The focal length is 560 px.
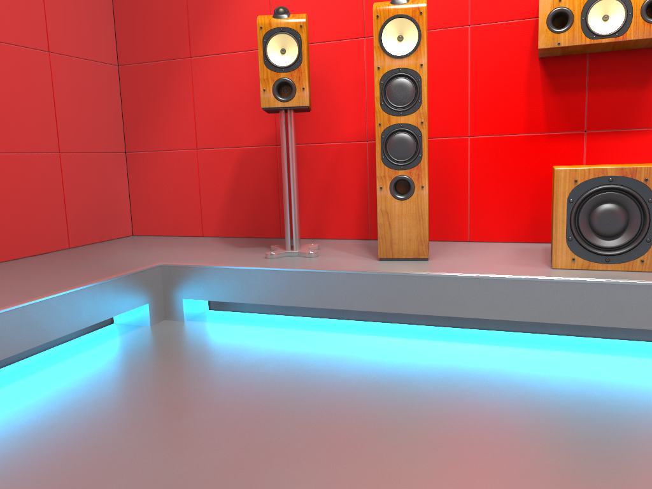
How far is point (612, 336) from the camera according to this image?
2019 mm

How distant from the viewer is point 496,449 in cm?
129

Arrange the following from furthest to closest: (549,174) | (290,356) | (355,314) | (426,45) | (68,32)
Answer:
1. (68,32)
2. (549,174)
3. (355,314)
4. (426,45)
5. (290,356)

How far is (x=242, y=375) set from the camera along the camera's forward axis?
180 centimetres

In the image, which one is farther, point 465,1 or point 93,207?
point 93,207

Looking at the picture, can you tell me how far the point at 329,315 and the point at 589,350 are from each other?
1007 mm

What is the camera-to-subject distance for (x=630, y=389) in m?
1.59

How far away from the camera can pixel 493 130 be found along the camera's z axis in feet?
8.58

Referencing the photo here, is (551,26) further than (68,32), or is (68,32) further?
(68,32)

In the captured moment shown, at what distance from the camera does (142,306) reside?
2.37m

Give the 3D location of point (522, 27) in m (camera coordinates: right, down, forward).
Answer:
(0.87, -0.96, 2.50)

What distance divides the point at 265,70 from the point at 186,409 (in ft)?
4.70

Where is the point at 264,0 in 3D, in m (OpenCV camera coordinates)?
(-0.32, -1.26, 2.91)

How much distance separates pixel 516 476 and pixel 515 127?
1791 millimetres

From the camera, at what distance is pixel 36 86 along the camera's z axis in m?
2.77

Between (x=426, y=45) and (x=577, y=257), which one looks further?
(x=426, y=45)

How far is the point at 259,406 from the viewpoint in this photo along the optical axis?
1.56 meters

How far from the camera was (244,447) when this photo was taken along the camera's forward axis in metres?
1.34

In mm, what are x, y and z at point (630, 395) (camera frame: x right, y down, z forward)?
(837, 414, 1552)

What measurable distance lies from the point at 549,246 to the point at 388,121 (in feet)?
3.10

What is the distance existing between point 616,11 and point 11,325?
2.43 metres

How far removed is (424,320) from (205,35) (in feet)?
6.41

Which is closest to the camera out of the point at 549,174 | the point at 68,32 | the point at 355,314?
the point at 355,314
